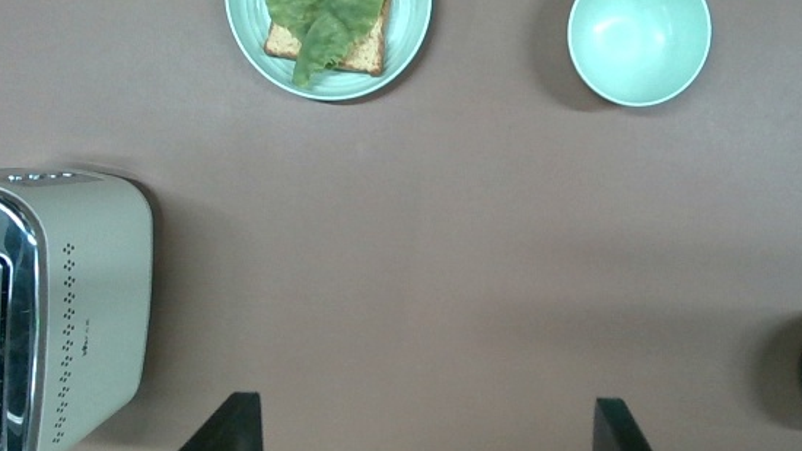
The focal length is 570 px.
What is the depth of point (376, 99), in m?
0.58
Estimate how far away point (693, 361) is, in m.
0.62
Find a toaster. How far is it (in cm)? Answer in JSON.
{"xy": [72, 229], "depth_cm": 44.7}
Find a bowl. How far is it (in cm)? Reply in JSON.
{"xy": [639, 34], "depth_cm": 56.7}
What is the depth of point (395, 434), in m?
0.62
